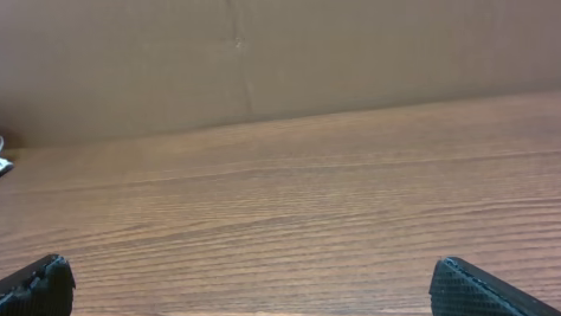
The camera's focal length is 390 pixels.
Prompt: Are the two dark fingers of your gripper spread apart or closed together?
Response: They are spread apart.

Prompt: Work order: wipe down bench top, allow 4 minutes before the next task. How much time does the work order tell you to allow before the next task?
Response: The work order allows 4 minutes.

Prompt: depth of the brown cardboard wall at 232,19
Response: ~561mm

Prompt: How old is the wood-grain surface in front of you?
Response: I can't tell its age from the photo.

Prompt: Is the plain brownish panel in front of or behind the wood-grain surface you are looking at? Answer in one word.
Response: Behind

